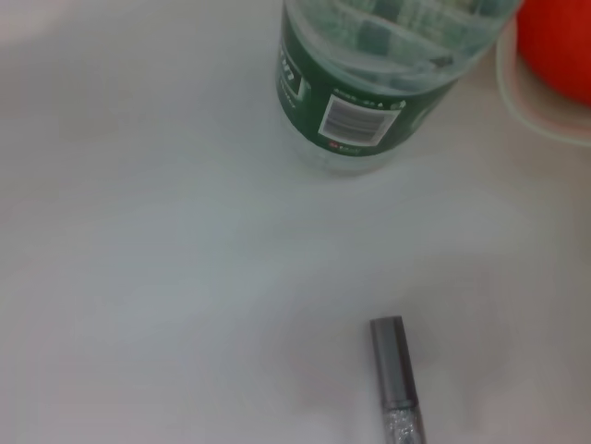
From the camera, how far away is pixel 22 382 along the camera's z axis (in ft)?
0.668

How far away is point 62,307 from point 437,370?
14.4cm

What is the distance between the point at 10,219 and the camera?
0.214 m

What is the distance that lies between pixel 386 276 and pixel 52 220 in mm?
132

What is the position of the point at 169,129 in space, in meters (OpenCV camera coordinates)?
(-0.053, -0.038, 0.227)

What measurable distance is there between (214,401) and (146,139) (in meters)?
0.106

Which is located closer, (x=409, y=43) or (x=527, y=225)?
(x=409, y=43)

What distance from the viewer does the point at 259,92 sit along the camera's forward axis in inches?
9.26

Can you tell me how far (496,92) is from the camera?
0.245 m

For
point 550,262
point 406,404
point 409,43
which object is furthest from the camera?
point 550,262

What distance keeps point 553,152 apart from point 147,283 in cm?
17.8

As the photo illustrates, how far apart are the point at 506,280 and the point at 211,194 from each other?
0.409 feet

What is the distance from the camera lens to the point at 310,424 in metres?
0.211

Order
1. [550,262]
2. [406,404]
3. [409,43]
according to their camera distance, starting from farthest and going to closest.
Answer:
[550,262] > [406,404] > [409,43]

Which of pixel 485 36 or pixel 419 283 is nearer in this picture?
pixel 485 36

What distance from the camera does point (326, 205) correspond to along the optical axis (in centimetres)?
22.8

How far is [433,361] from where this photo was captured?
220 millimetres

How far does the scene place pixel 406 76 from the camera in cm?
14.6

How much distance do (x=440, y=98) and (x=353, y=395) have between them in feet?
0.376

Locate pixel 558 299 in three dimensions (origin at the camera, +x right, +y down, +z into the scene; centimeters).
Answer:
(10.4, 3.1, 22.9)

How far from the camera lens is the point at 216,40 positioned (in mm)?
239

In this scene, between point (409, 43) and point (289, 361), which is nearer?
point (409, 43)

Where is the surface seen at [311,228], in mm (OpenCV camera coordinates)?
(4, 2, 225)
